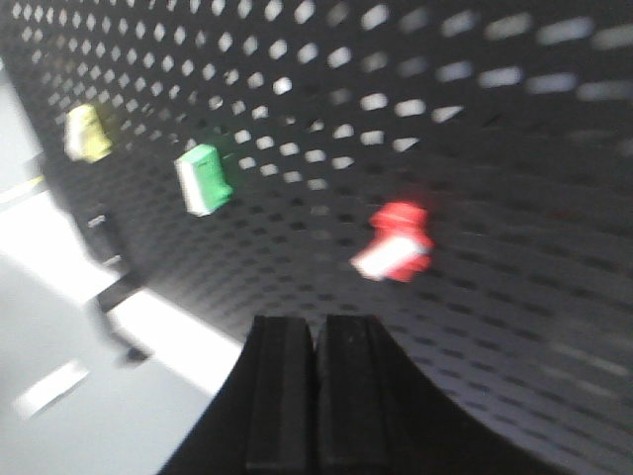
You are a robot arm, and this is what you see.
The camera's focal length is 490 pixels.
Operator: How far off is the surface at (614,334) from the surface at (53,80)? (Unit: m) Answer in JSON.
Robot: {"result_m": 0.404}
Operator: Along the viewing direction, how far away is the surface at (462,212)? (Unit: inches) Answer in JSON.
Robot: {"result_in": 8.4}
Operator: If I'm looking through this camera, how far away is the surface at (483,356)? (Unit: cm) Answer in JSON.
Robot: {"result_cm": 24.9}
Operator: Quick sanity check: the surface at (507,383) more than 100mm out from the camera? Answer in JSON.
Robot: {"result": true}
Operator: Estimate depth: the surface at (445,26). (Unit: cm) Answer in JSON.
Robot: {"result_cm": 17.5}
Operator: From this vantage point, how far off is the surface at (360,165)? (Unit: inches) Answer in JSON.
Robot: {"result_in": 9.2}
